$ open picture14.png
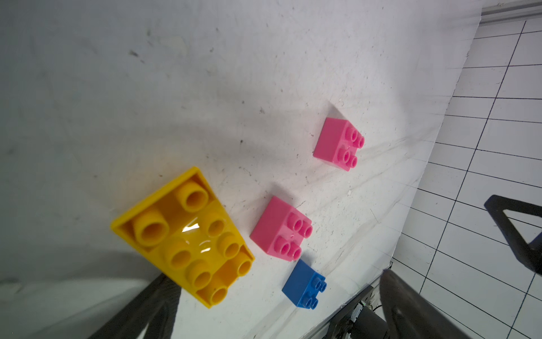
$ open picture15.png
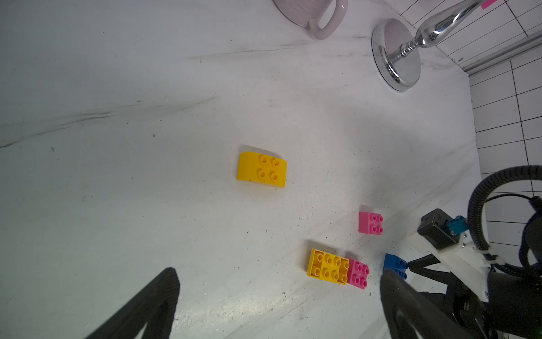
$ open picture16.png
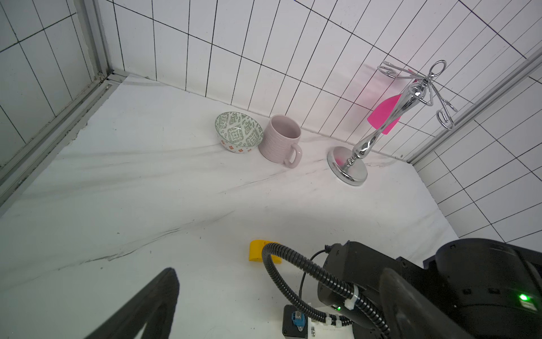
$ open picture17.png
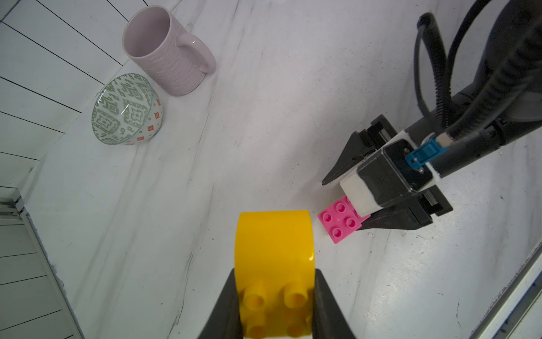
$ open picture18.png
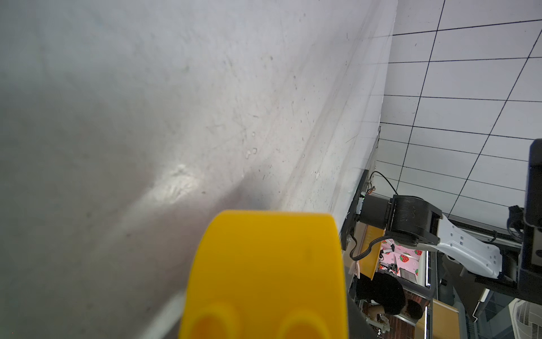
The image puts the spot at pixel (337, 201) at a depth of 29.3 cm.
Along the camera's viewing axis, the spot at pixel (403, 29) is 46.2 cm out.
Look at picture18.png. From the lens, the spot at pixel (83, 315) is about 4.8 cm away.
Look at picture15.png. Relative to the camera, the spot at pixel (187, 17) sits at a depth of 21.9 cm.
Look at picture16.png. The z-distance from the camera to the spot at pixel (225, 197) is 39.2 cm.
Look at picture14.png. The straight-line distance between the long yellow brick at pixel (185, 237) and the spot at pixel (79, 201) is 3.6 cm.
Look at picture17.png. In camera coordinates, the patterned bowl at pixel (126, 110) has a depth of 33.6 cm.
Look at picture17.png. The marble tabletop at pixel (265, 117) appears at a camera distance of 30.5 cm.
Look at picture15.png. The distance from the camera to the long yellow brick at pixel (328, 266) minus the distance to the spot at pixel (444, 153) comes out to -24.6 cm.
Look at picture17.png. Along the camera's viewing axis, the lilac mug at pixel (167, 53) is 28.1 cm out.
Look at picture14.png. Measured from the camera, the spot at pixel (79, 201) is 6.4 cm away.
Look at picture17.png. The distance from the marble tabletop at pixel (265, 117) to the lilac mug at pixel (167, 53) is 16.7 cm.
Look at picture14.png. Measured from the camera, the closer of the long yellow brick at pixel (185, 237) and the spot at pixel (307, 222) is the long yellow brick at pixel (185, 237).
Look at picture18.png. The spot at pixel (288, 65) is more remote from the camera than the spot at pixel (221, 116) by 2.7 cm.
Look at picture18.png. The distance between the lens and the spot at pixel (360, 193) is 44.2 cm.
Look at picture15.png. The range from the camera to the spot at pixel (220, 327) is 19.9 cm.
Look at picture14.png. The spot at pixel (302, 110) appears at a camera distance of 12.6 cm.
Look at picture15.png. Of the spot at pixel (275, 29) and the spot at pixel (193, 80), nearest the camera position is the spot at pixel (193, 80).
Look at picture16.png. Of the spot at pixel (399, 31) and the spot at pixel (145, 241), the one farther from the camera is the spot at pixel (399, 31).
